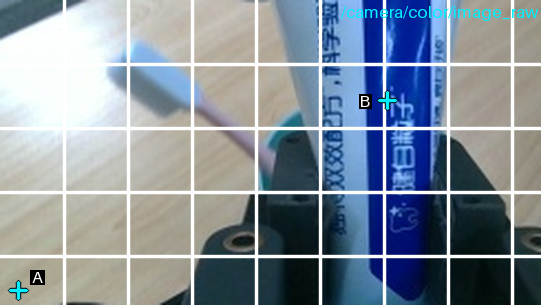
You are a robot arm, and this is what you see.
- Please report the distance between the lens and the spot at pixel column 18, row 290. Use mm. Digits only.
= 280
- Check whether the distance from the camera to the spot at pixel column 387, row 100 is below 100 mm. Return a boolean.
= true
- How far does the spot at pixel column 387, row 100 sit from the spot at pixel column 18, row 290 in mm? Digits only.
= 268
